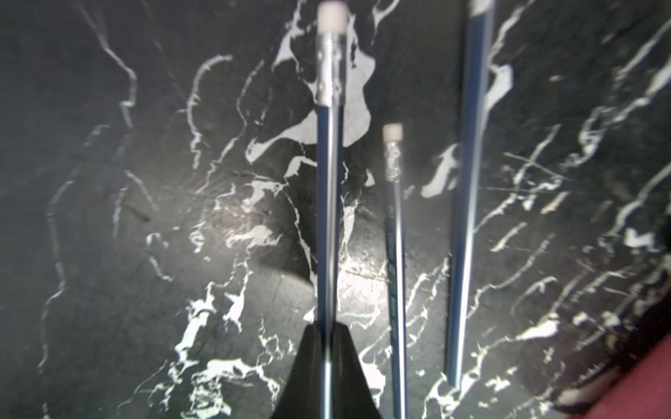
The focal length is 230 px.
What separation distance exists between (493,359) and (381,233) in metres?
0.108

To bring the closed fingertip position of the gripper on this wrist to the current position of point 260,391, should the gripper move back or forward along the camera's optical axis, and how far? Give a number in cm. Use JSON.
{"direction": "forward", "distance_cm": 3.8}

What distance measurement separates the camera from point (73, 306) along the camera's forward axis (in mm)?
108

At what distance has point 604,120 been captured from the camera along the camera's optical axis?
94 mm

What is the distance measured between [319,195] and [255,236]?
34 millimetres

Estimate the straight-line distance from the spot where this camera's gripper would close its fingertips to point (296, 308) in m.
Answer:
0.025

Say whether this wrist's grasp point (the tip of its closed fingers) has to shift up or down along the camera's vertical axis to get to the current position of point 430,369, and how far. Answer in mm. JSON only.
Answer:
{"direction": "down", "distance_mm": 39}

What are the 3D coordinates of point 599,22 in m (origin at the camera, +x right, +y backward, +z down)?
(0.096, -0.082, -0.060)

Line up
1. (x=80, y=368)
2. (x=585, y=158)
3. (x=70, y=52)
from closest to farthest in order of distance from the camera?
(x=70, y=52), (x=585, y=158), (x=80, y=368)

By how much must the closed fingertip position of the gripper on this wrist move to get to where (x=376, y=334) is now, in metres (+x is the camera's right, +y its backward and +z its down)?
(0.025, -0.029, 0.014)

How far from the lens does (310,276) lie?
109 millimetres

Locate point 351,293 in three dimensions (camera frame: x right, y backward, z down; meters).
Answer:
(0.011, -0.114, 0.040)

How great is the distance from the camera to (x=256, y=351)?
0.403 ft

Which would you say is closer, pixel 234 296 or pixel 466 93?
pixel 466 93

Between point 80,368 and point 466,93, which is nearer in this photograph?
point 466,93

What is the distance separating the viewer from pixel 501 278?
0.384ft

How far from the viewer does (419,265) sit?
0.111 metres

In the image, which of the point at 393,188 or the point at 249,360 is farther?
the point at 249,360

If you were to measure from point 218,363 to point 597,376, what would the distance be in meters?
0.230

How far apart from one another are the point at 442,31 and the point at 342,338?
0.347ft

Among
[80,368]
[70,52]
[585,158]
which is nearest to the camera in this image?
[70,52]

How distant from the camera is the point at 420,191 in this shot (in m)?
0.099

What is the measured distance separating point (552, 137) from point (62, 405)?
0.887ft

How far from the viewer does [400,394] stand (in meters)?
0.138

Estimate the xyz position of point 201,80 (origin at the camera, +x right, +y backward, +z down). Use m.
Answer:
(-0.044, -0.081, -0.040)

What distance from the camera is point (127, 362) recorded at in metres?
0.121

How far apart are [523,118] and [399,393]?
147 mm
